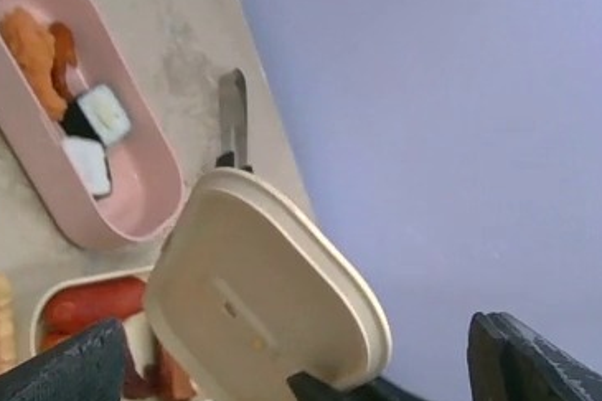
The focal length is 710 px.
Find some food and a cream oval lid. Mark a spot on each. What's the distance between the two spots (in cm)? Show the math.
Food: pixel (84, 150), depth ≈ 47.3 cm
Cream oval lid: pixel (264, 311), depth ≈ 29.5 cm
Difference across the image ≈ 16.2 cm
Depth difference = 47.3 − 29.5 = 17.8 cm
Distance = √(difference across the image² + depth difference²) = √(16.2² + 17.8²) = 24.1 cm
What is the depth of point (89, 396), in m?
0.120
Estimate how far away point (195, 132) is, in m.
0.644
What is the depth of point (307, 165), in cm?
86.1
